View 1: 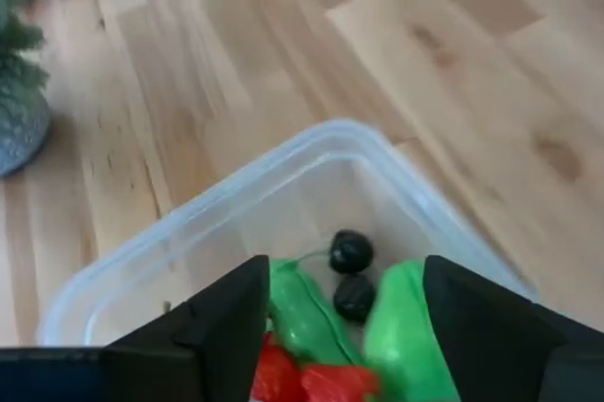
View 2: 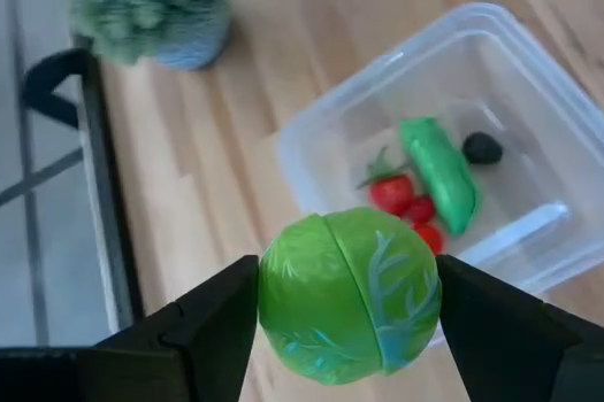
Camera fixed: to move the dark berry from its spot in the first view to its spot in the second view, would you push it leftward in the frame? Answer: no
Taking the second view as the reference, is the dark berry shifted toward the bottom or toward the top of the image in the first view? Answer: toward the bottom
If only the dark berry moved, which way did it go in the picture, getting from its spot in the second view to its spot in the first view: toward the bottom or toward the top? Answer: toward the bottom
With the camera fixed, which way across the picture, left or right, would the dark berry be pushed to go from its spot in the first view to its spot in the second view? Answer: right
